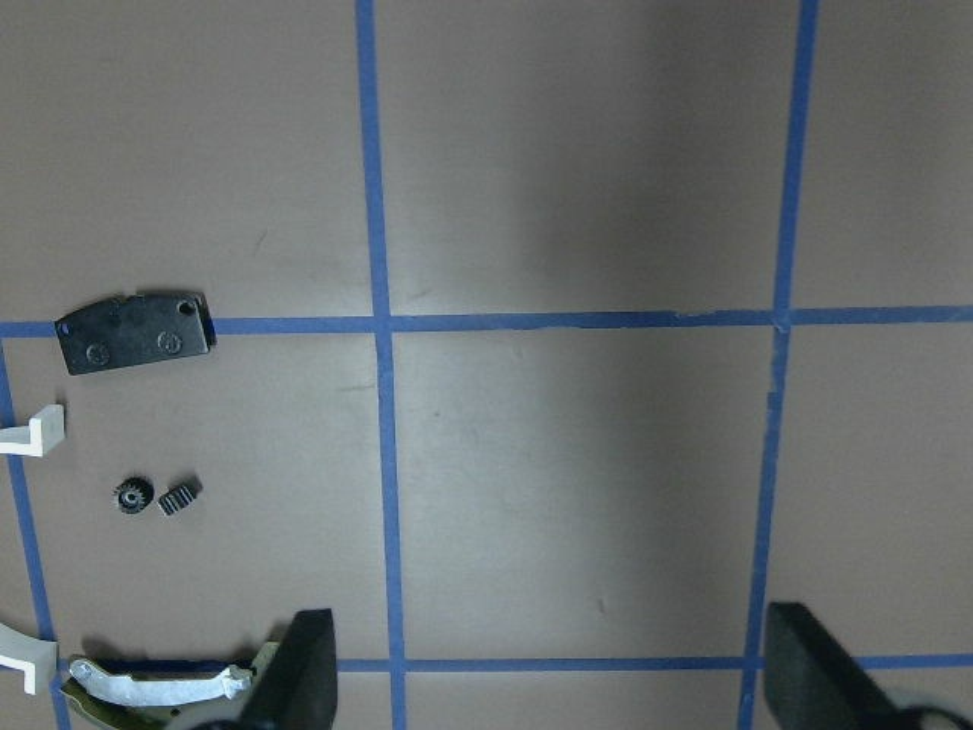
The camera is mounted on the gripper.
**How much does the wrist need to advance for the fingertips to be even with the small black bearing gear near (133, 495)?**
Around 0.287 m to go.

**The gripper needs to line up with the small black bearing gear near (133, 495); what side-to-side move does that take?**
0.245 m left to line up with the small black bearing gear near (133, 495).

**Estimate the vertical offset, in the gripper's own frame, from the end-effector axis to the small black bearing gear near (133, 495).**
The up/down move of the end effector in its own frame that lines it up with the small black bearing gear near (133, 495) is 0.057 m down.

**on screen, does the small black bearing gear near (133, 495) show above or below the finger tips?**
In the image, the small black bearing gear near (133, 495) is above the finger tips.

